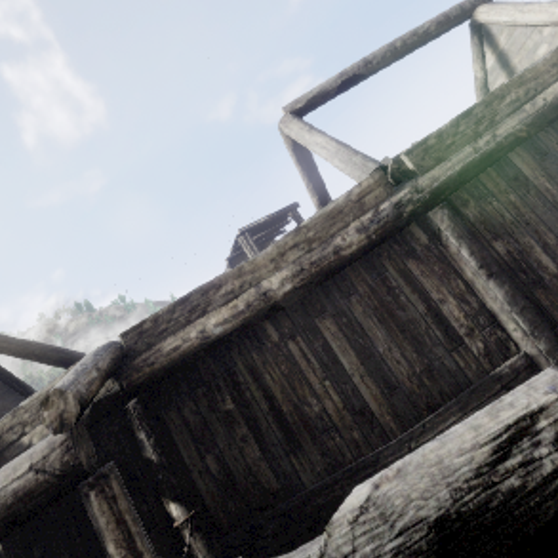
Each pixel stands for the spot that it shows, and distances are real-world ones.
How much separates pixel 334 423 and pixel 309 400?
1.32 feet

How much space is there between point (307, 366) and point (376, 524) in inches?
222

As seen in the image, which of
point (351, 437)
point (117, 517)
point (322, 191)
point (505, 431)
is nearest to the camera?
point (505, 431)

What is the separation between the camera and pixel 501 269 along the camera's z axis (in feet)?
26.8

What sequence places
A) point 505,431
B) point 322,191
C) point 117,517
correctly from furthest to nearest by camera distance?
point 322,191, point 117,517, point 505,431

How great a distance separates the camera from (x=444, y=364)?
26.7ft

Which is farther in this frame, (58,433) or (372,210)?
(372,210)

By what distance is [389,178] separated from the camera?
352 inches

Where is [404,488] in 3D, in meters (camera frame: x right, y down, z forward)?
(0.49, 0.83, 2.69)

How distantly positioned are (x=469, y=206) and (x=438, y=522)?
20.9 ft

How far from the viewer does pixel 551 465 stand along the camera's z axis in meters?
2.61

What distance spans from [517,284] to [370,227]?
1.92 m

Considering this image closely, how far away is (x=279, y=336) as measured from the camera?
8.37 meters

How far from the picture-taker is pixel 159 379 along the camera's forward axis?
8315 mm

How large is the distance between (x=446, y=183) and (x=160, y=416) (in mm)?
4903

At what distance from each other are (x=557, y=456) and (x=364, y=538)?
0.81m

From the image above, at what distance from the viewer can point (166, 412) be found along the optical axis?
829cm

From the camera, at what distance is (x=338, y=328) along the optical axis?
27.3 feet

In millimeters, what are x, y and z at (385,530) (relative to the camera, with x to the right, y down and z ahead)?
(401, 971, 2639)

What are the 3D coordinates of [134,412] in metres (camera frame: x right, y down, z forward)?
(-1.95, 1.72, 8.19)

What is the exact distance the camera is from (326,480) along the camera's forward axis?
8.02 meters

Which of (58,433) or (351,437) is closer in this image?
(58,433)
